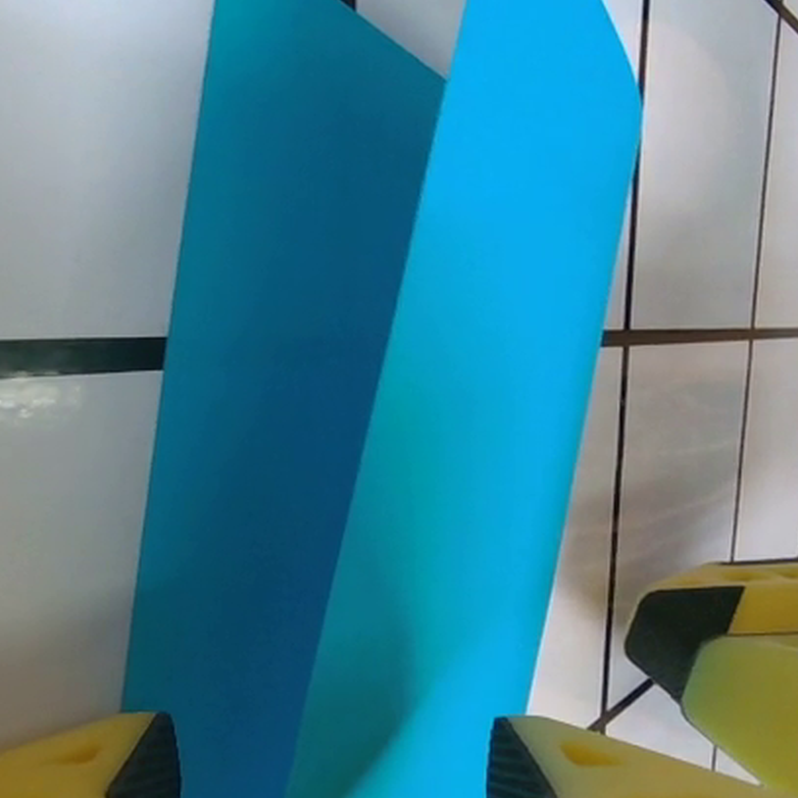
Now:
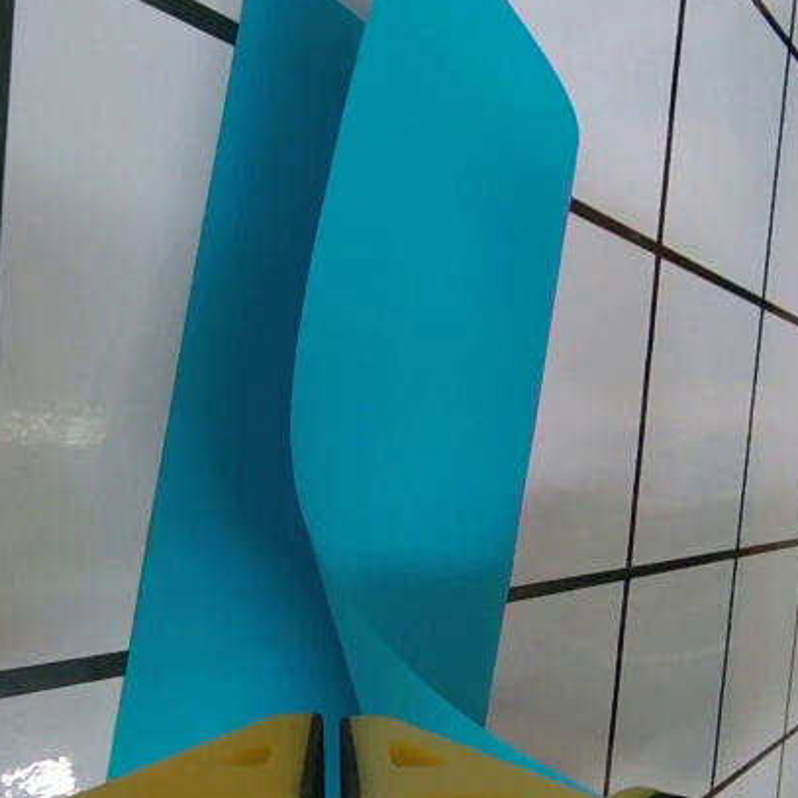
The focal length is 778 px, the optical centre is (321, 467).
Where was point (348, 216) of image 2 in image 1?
[158, 542]
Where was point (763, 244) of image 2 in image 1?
[752, 266]
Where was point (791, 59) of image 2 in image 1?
[782, 22]
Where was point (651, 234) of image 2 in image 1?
[617, 324]
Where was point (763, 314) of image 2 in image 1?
[752, 346]
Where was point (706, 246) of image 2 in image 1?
[685, 302]
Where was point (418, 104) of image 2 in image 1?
[257, 332]
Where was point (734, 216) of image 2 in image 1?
[717, 251]
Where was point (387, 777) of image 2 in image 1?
on the gripper
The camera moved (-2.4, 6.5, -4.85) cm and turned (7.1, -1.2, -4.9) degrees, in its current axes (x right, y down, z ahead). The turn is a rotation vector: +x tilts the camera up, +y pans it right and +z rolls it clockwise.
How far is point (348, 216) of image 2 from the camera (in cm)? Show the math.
Match in image 1: (158, 542)
Lens distortion: small
Corrected for the turn = (158, 542) rotated by (-7.1, 1.2, 4.9) degrees = (162, 626)
Parallax in y = 626 − 216 = 410 px
Pixels from centre = 626 − 467 = 159 px
Depth = (focal length × move down − pixels from centre × move ahead) / parallax = (778 × 6.5 − 159 × (-4.85)) / 410 = (5057 − (-771.15)) / 410 = 5828.15 / 410 = 14.2 cm
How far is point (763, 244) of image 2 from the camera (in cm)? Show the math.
Match in image 1: (752, 266)
Lens distortion: small
Corrected for the turn = (752, 266) rotated by (-7.1, 1.2, 4.9) degrees = (776, 402)
Parallax in y = 402 − 244 = 158 px
Pixels from centre = 402 − 467 = -65 px
Depth = (focal length × move down − pixels from centre × move ahead) / parallax = (778 × 6.5 − (-65) × (-4.85)) / 158 = (5057 − 315.25) / 158 = 4741.75 / 158 = 30.0 cm
